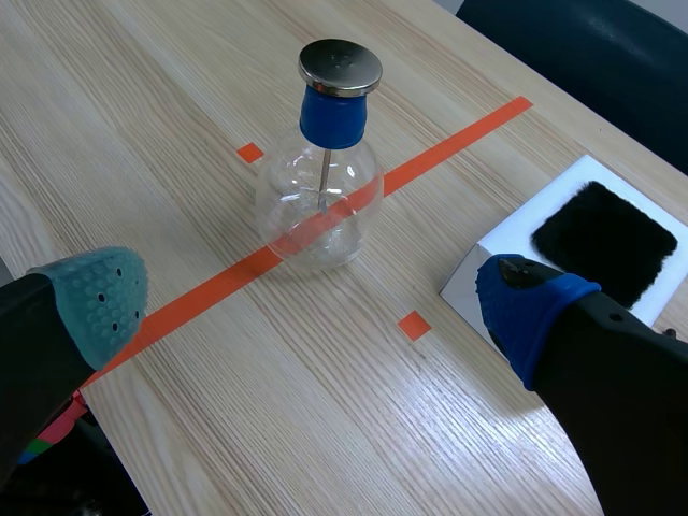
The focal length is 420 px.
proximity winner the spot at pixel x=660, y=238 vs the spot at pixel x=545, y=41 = spot at pixel x=660, y=238
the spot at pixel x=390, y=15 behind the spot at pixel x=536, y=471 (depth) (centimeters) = 28
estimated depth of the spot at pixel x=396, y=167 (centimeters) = 42
